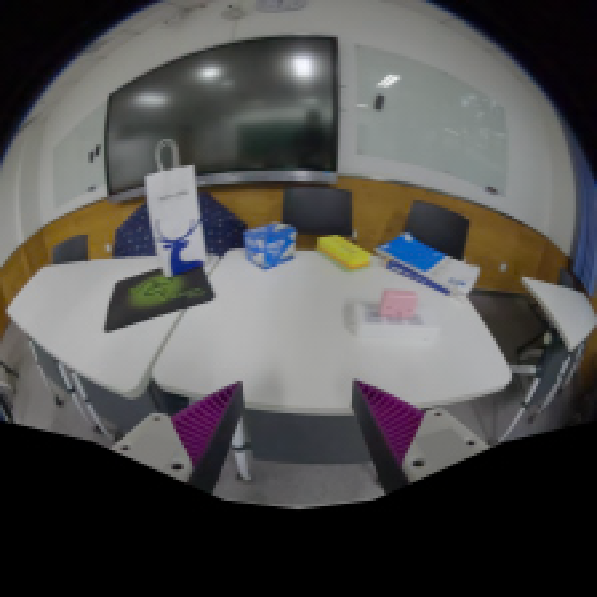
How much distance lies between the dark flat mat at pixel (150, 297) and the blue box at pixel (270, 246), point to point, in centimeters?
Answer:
About 33.0 centimeters apart.
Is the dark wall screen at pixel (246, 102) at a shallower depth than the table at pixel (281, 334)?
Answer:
No.
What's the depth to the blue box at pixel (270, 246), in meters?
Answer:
The blue box at pixel (270, 246) sits about 0.580 meters away.
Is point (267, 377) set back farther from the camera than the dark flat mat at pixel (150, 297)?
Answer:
No.
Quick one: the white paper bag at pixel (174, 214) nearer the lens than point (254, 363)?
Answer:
No.
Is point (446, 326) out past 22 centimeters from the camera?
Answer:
Yes.
